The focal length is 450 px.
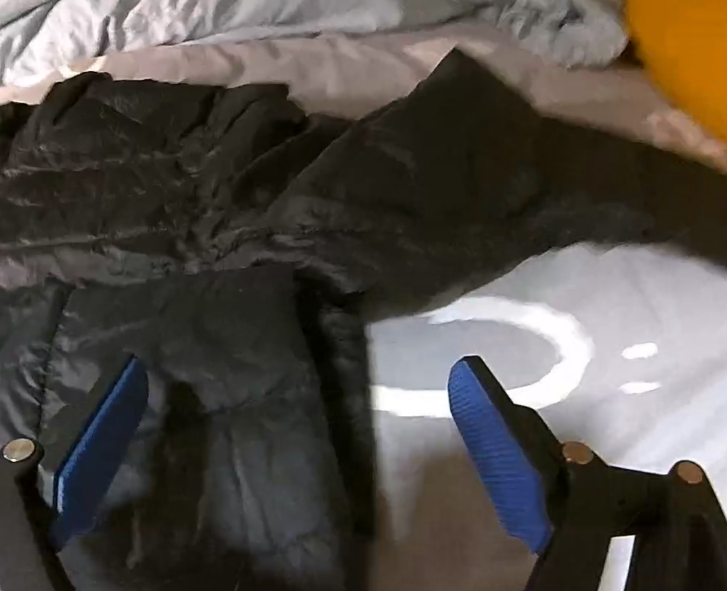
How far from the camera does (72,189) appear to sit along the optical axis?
9.93 inches

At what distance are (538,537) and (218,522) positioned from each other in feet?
0.37

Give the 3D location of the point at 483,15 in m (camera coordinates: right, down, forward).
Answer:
(0.187, -0.385, 0.529)

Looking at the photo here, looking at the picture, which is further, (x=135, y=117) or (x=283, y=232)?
(x=135, y=117)

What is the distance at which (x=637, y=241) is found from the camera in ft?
0.78

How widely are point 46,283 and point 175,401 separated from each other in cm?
12.1

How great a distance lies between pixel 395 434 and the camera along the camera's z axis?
0.593 ft

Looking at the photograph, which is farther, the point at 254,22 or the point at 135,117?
the point at 254,22

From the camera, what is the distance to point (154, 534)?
131 millimetres

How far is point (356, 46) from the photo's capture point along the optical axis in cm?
44.2

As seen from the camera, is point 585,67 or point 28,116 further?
point 585,67

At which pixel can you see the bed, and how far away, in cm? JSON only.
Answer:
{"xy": [623, 407], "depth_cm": 17.8}

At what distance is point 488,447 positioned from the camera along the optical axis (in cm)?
9.5

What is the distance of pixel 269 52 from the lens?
42.9cm

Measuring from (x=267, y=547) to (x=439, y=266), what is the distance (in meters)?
0.14

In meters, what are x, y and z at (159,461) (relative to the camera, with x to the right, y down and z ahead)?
(-0.074, 0.065, 0.148)

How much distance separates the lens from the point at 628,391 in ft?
0.60

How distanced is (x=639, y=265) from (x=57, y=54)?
0.65m
